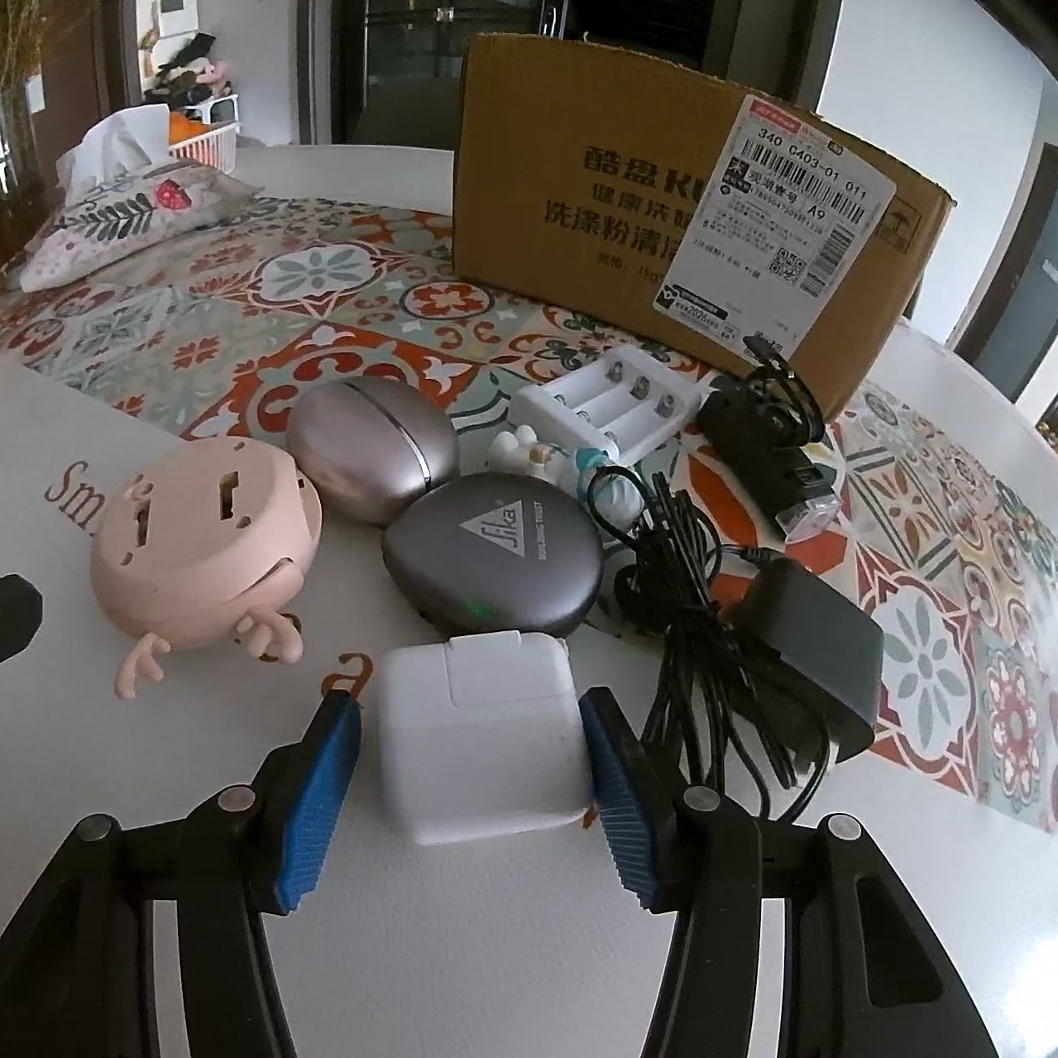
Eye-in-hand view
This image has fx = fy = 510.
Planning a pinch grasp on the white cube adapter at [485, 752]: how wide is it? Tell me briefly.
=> I'd estimate 4.1 cm.
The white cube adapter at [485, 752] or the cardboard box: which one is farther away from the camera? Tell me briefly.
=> The farther one is the cardboard box.
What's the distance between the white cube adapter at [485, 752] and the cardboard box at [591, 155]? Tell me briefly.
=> 23.9 cm
